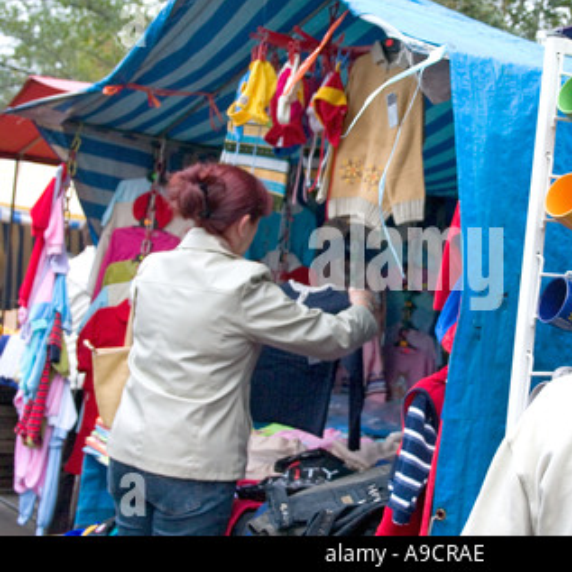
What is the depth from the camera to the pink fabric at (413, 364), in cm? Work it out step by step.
Opposite edges: (401, 329), (401, 397)
Actual size across the view ~ 36.3 cm
Size in pixels = 397 - 329 = 68 px
Focal length ~ 800 px
Distance from the camera = focal length * actual size / size in pixels = 800 * 36.3 / 68 = 427.1 cm
